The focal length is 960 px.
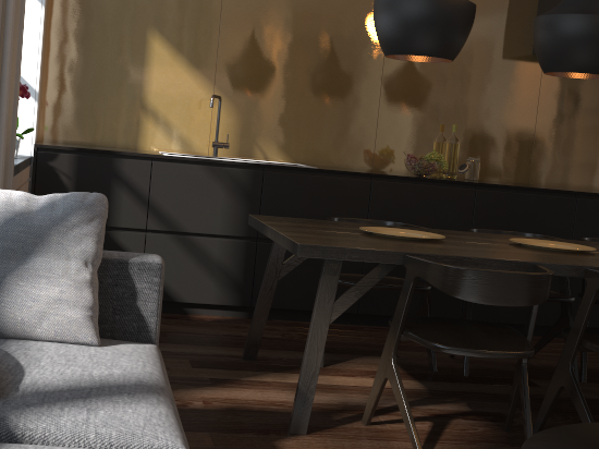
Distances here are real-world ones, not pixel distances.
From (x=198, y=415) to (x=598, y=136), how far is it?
406 centimetres

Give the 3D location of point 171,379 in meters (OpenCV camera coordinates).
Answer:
(-0.53, 0.65, 3.98)

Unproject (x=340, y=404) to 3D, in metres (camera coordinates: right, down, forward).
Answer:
(0.16, 0.72, 3.89)

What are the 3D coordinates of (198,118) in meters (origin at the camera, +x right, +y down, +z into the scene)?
(-0.63, -0.67, 6.00)

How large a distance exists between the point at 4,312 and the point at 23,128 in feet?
9.95

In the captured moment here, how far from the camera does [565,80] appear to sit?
649cm

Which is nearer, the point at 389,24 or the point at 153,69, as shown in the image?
the point at 389,24

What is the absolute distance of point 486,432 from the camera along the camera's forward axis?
3.73 metres

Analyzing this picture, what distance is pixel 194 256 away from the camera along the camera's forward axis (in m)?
5.38

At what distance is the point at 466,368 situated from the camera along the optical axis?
4646 mm

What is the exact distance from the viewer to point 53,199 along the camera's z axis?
8.84 feet

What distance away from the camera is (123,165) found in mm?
5241

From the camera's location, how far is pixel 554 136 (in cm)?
652

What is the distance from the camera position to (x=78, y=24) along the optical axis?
578 centimetres

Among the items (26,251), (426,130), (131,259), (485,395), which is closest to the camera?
(26,251)

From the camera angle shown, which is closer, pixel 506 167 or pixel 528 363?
pixel 528 363

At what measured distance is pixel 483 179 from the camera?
644 centimetres

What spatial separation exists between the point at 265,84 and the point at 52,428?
4.38 meters

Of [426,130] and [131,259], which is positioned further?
[426,130]

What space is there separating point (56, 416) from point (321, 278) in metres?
1.64

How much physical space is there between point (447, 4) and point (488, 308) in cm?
248

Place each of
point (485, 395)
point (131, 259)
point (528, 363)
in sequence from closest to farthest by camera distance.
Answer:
point (131, 259), point (485, 395), point (528, 363)

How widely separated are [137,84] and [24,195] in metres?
3.32
